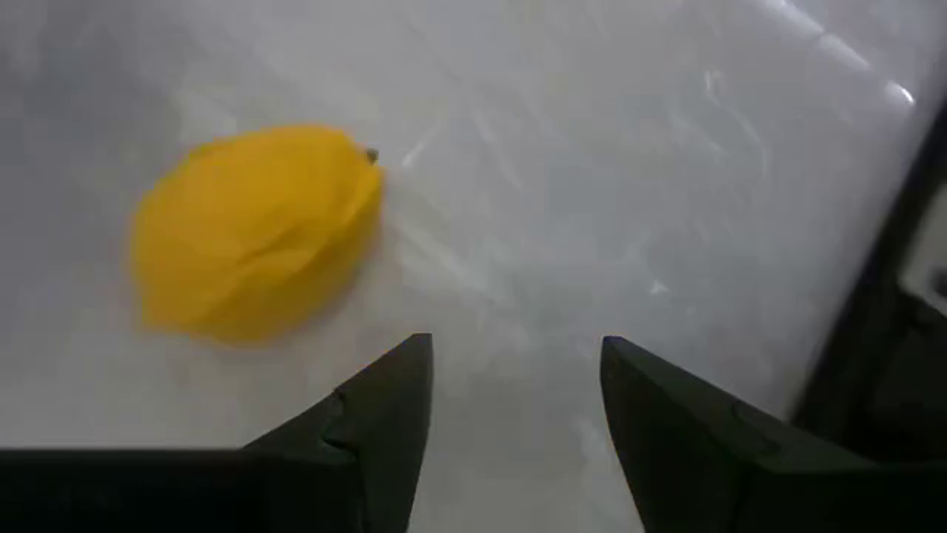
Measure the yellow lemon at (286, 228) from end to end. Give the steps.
Actual size ≈ 6.3 cm
Edges: (131, 266), (379, 207)
Size in pixels = √((379 - 131)² + (266 - 207)²) = 255 px
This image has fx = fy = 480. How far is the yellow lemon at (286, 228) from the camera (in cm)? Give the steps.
Distance = focal length × actual size / size in pixels = 480 × 6.3 / 255 = 11.9 cm
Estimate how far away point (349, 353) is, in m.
0.154
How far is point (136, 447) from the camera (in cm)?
14.0
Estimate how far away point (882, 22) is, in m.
0.213
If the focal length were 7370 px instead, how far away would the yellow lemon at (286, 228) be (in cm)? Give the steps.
Distance = focal length × actual size / size in pixels = 7370 × 6.3 / 255 = 182.1 cm
